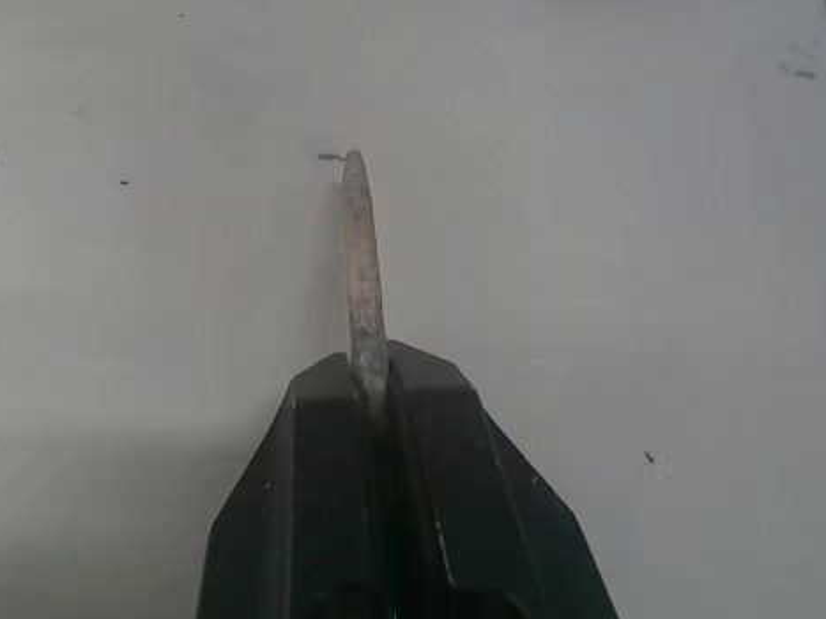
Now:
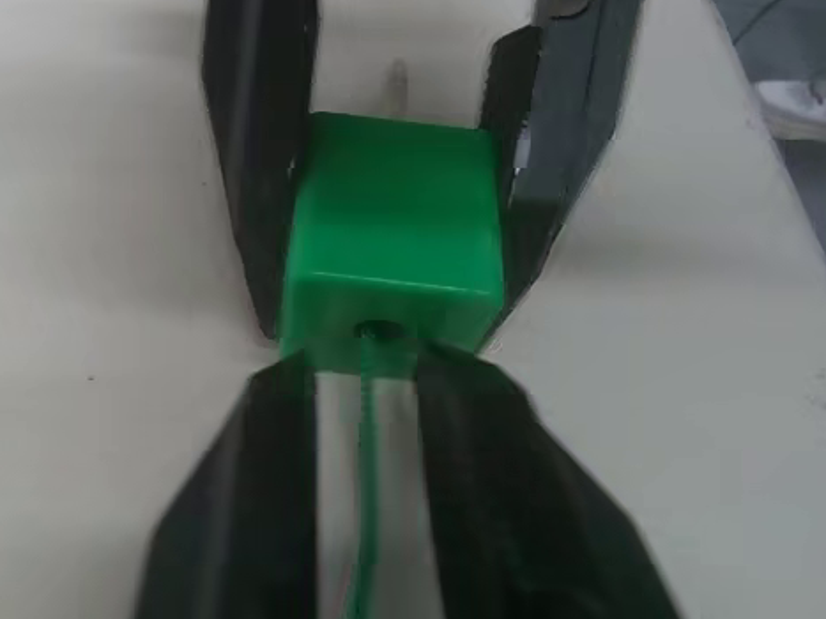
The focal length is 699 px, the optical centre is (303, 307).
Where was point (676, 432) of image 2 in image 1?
[663, 83]
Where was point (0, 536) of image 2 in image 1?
[117, 122]
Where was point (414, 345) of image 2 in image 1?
moved
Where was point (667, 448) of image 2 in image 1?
[655, 93]
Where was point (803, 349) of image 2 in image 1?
[782, 31]
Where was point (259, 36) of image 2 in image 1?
out of view
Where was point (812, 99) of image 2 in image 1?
out of view
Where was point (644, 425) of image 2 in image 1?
[637, 76]
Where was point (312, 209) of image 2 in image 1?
out of view
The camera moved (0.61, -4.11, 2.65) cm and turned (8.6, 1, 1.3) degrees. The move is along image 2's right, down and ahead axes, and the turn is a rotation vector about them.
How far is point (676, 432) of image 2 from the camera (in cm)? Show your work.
Same point in image 1: (663, 83)
Lens distortion: small
With the camera's turn undone = (663, 83) rotated by (-8.6, -1, -1.3) degrees = (631, 188)
Parallax in y = 188 − 432 = -244 px
Pixels from centre = 188 − 307 = -119 px
Depth = (focal length × move down − pixels from centre × move ahead) / parallax = (699 × (-4.11) − (-119) × 2.65) / (-244) = (-2872.89 − (-315.35)) / (-244) = -2557.54 / (-244) = 10.5 cm
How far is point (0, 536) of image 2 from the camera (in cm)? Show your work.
Same point in image 1: (117, 122)
Lens distortion: small
With the camera's turn undone = (117, 122) rotated by (-8.6, -1, -1.3) degrees = (106, 234)
Parallax in y = 234 − 536 = -302 px
Pixels from centre = 234 − 307 = -73 px
Depth = (focal length × move down − pixels from centre × move ahead) / parallax = (699 × (-4.11) − (-73) × 2.65) / (-302) = (-2872.89 − (-193.45)) / (-302) = -2679.44 / (-302) = 8.9 cm
